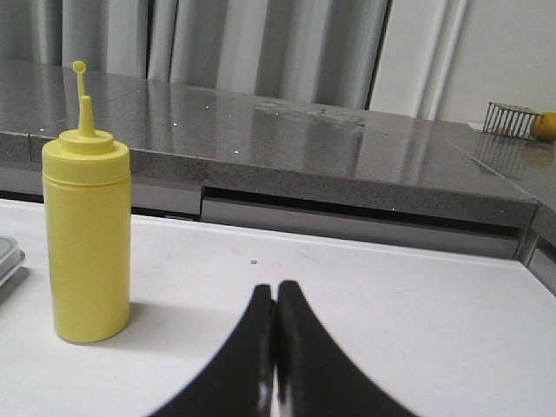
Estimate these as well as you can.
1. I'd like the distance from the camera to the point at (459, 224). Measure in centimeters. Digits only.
62.3
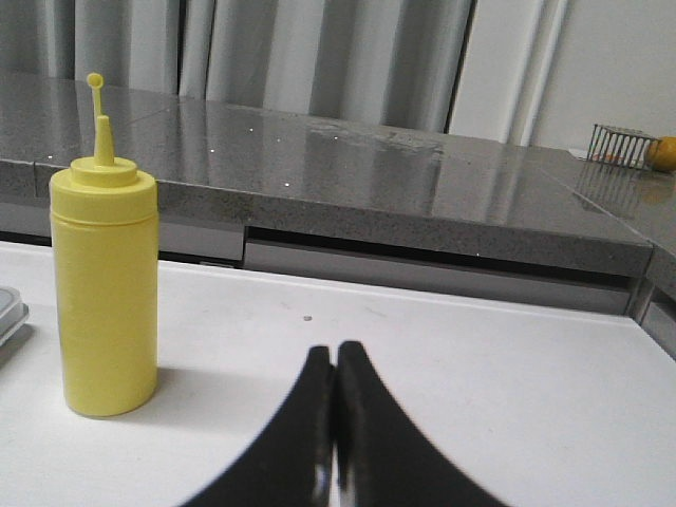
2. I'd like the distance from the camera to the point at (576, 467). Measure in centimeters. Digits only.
37.7
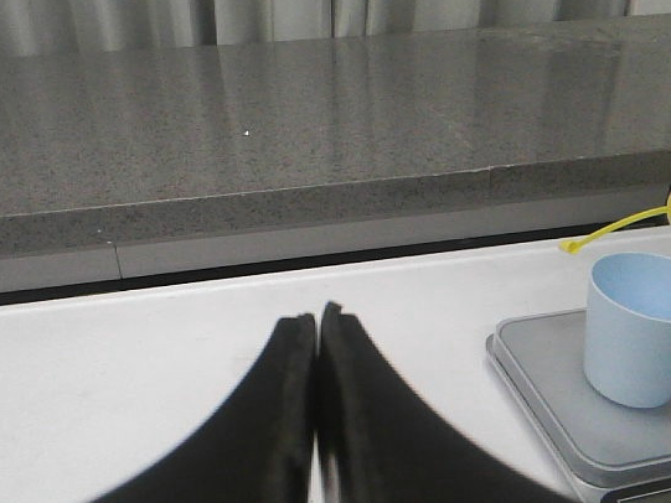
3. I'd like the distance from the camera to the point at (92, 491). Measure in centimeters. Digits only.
41.3
